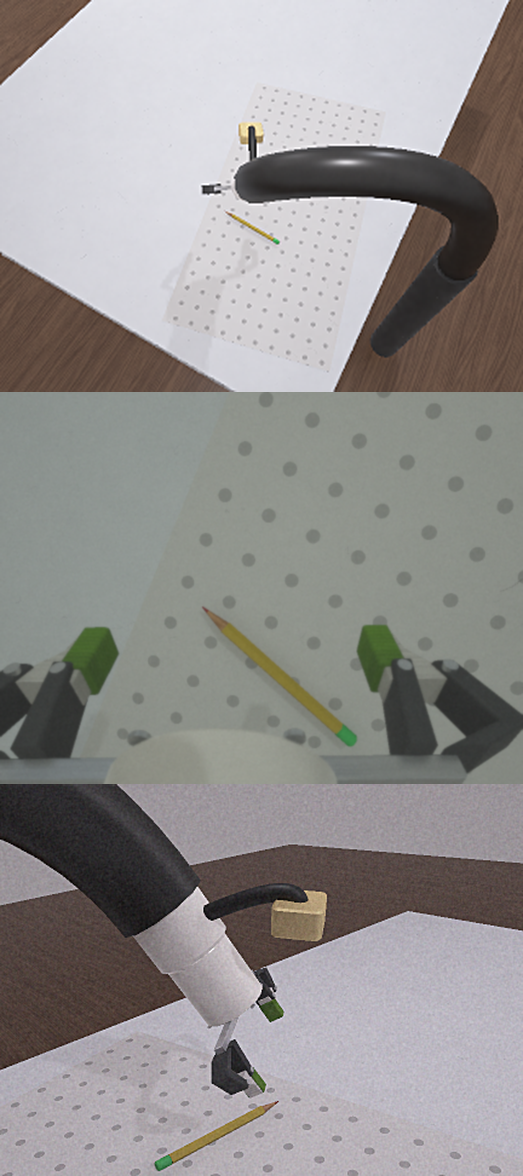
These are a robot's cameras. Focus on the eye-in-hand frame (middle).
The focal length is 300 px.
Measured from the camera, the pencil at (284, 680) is 20.6 centimetres away.
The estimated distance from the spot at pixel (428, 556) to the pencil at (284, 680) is 12.4 centimetres.
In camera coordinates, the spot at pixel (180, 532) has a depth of 21.1 centimetres.
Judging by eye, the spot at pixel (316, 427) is 19.4 centimetres from the camera.
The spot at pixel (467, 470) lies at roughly 18.7 centimetres from the camera.
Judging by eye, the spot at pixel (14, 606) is 23.3 centimetres from the camera.
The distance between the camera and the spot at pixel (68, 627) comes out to 23.0 centimetres.
